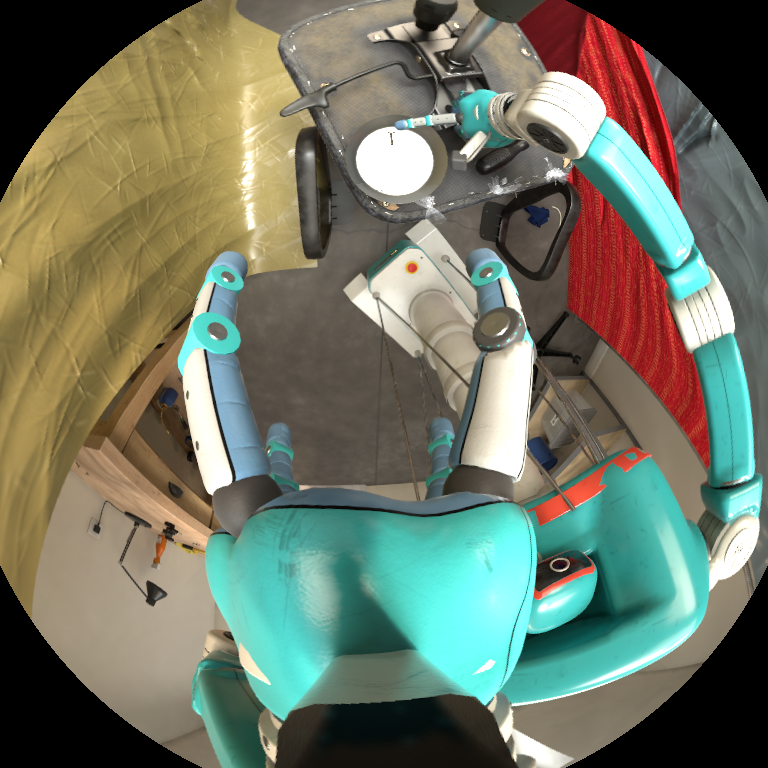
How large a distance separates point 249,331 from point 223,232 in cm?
53.0

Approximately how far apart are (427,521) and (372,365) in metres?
1.344

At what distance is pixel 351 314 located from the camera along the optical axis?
1160 mm

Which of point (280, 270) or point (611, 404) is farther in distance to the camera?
point (611, 404)

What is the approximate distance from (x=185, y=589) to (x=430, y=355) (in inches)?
85.22

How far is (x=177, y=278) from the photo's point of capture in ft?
1.893

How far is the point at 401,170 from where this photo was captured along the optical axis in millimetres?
295

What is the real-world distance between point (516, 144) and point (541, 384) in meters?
1.709

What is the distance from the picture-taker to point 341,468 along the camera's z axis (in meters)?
2.051

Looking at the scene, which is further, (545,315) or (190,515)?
(545,315)

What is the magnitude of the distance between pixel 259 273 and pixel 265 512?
1.189 metres

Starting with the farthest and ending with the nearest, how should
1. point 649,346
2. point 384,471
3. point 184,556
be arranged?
point 384,471 > point 184,556 > point 649,346

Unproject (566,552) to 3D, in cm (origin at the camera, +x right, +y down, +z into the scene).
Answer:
(21.3, 19.7, 19.9)

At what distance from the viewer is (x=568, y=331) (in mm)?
1321

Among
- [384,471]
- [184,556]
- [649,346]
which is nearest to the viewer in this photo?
[649,346]

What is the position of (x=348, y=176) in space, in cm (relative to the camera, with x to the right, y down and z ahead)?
(-5.4, -31.6, 29.7)

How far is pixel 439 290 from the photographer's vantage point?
85.3 centimetres

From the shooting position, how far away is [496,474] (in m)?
0.045

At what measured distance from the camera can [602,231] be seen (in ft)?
2.184

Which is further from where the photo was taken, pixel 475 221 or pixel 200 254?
pixel 475 221

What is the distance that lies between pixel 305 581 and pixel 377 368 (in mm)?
1370

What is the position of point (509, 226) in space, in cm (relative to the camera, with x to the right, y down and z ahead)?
(56.8, -71.3, 90.9)

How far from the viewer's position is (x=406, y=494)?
7.343ft
